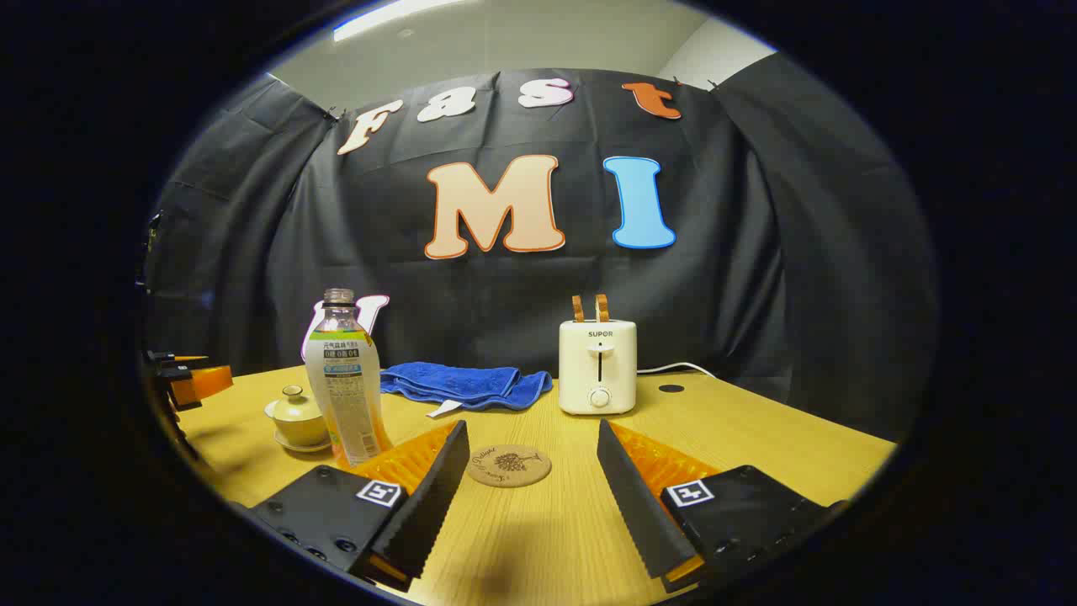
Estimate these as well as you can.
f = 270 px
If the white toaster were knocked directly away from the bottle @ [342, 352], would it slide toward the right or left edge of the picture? right
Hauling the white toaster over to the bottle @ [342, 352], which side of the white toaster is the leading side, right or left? left
